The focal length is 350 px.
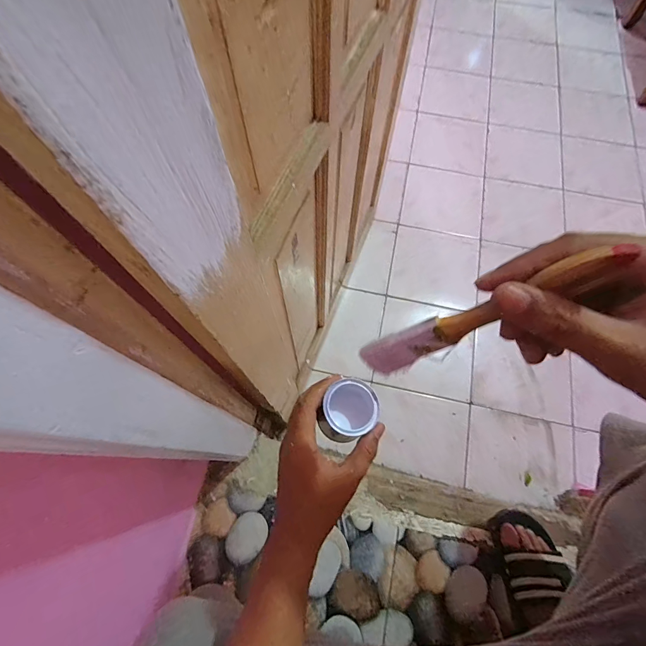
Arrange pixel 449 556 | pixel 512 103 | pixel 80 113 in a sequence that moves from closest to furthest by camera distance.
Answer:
pixel 80 113
pixel 449 556
pixel 512 103

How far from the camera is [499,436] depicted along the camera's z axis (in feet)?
3.350

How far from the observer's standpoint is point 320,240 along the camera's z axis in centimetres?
59.4

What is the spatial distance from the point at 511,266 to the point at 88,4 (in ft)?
0.658

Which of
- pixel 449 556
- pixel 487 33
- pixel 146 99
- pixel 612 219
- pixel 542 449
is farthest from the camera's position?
pixel 487 33

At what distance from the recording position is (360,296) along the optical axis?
1.182 metres

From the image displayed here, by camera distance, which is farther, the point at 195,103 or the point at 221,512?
the point at 221,512

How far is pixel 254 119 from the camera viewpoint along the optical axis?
255 mm

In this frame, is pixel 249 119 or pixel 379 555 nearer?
pixel 249 119

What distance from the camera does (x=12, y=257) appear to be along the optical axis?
156mm

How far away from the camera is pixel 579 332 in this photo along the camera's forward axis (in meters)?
0.164

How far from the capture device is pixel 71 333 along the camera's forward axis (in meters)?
0.185

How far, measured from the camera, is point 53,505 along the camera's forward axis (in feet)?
1.414

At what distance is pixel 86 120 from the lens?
129mm

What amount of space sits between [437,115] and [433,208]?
0.428 metres

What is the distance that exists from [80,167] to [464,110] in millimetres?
1761

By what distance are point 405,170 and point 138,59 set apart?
137.5cm

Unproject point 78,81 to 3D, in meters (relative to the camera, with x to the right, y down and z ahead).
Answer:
(-0.083, -0.082, 0.121)

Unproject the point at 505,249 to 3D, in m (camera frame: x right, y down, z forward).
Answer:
(0.650, -0.262, 1.261)

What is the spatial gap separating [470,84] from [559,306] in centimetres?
183.3

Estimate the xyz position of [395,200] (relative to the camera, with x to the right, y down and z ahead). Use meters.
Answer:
(0.272, -0.463, 1.332)

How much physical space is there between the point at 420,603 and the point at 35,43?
80.6cm

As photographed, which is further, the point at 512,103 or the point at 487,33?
the point at 487,33
